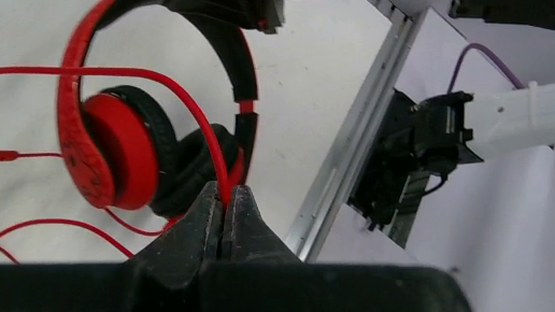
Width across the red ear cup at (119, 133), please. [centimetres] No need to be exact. 3 centimetres
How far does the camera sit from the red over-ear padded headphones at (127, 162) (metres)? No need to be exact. 0.28 metres
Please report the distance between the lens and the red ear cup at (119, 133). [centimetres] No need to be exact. 27 centimetres
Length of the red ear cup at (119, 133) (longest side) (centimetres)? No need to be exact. 8 centimetres
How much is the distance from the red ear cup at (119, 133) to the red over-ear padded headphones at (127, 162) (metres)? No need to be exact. 0.02 metres
